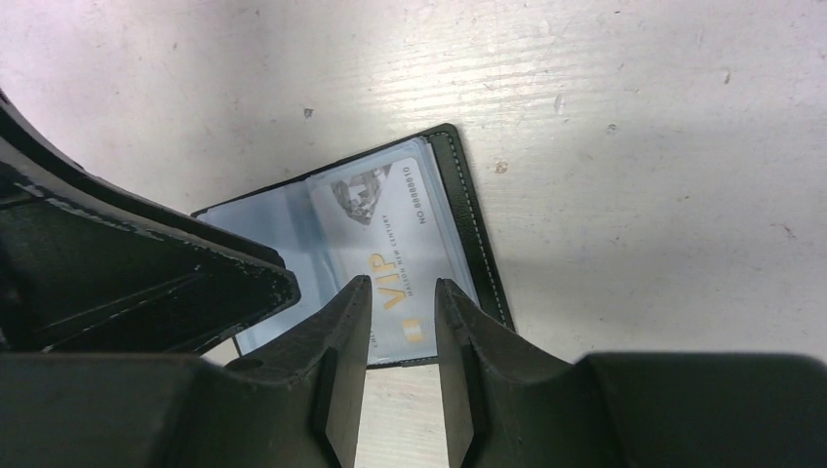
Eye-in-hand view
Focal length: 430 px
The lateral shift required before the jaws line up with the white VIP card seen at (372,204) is 14 millimetres to the left.
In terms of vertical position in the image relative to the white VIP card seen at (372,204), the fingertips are further down.
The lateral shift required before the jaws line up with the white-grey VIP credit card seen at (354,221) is 22 millimetres to the left.
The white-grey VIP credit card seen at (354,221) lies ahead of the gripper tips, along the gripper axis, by 45 millimetres.
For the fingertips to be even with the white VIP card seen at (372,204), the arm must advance 48 millimetres.
